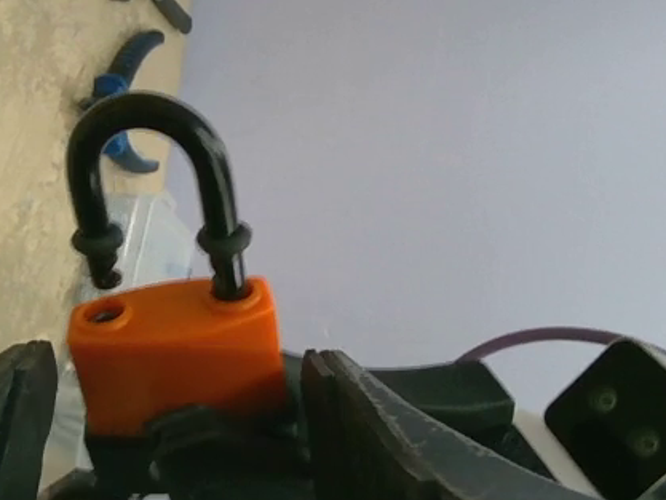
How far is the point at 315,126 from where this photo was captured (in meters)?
0.676

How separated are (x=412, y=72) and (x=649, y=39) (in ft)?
0.663

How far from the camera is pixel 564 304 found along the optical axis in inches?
25.49

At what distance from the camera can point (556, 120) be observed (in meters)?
0.658

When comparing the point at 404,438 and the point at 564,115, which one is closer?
the point at 404,438

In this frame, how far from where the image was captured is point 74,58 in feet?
1.402

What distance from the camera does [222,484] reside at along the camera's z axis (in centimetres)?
13.6

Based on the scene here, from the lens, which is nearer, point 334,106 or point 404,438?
point 404,438

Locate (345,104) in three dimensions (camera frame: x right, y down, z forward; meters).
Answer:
(0.010, -0.140, 0.674)

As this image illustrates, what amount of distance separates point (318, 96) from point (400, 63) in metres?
0.082

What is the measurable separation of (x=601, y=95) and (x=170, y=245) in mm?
405

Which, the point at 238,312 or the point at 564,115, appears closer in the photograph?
the point at 238,312

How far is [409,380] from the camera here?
8.35 inches

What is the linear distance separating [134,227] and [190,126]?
0.397m

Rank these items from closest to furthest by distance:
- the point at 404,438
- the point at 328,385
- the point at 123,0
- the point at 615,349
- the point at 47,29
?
the point at 404,438, the point at 328,385, the point at 615,349, the point at 47,29, the point at 123,0

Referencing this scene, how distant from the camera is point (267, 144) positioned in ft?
2.224

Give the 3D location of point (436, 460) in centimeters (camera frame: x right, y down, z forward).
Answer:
(1.2, 2.6, 8.8)

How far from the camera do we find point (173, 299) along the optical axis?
13.5 centimetres

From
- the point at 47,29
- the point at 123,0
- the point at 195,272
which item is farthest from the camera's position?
the point at 195,272

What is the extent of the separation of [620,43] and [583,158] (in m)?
0.107

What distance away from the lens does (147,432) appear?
5.15 inches

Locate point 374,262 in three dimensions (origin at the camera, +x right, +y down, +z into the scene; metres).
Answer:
(0.036, 0.012, 0.664)

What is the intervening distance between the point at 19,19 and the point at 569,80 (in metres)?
0.487
